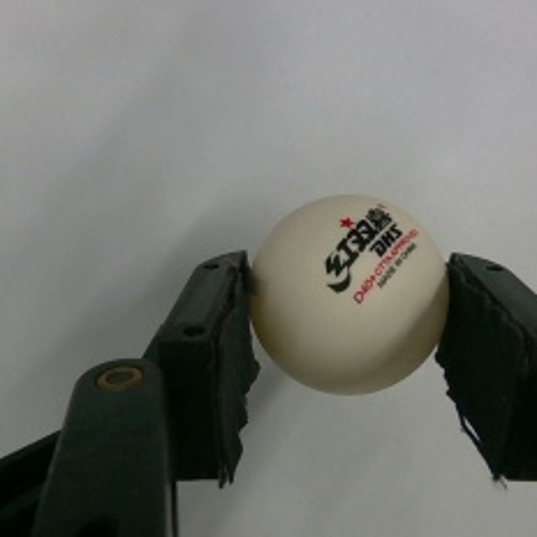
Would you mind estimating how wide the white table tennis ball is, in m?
0.037
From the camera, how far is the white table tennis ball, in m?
0.090
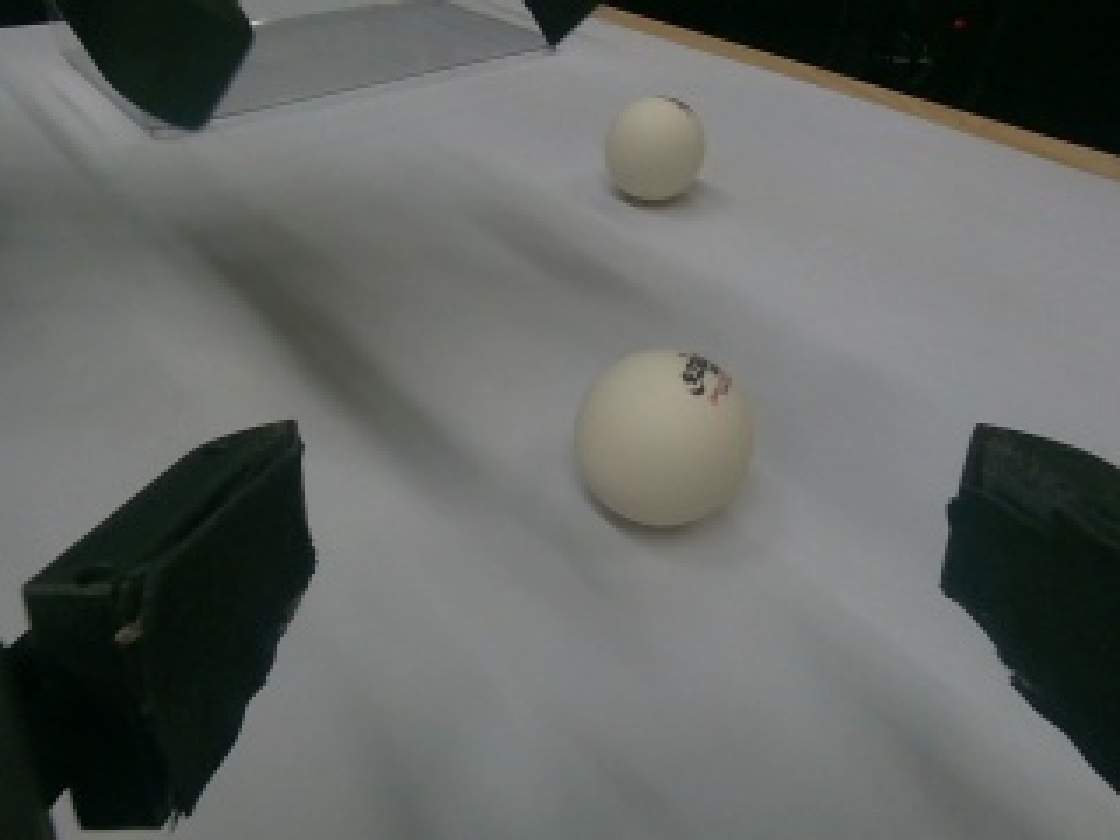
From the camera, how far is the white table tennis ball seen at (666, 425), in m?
0.154
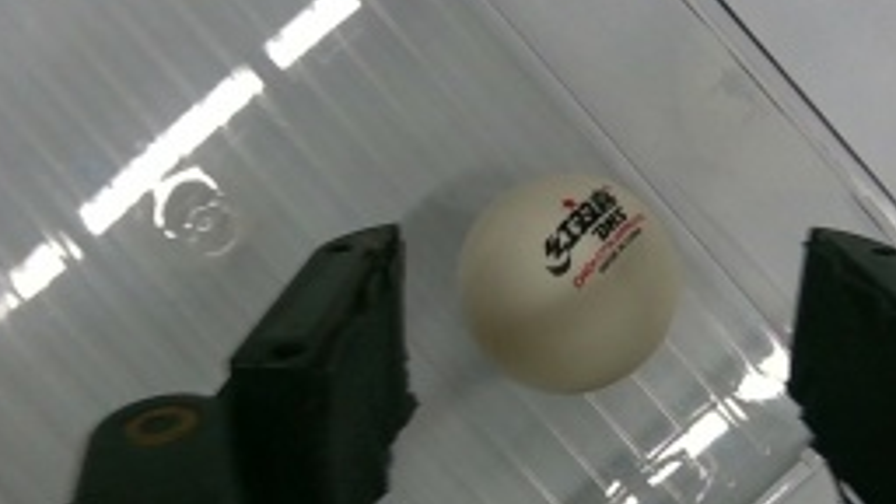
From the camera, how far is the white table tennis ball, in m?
0.135
